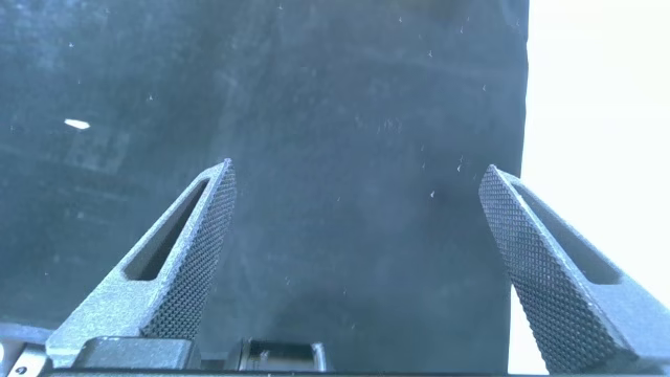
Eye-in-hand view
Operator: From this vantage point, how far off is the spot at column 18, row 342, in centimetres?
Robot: 30 cm
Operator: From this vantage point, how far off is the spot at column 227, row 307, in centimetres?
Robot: 33 cm
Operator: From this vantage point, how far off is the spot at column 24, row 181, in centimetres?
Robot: 32 cm
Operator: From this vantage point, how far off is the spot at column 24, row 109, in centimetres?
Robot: 34 cm
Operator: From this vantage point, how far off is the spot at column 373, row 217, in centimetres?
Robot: 37 cm
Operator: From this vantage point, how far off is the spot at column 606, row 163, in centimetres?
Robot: 44 cm
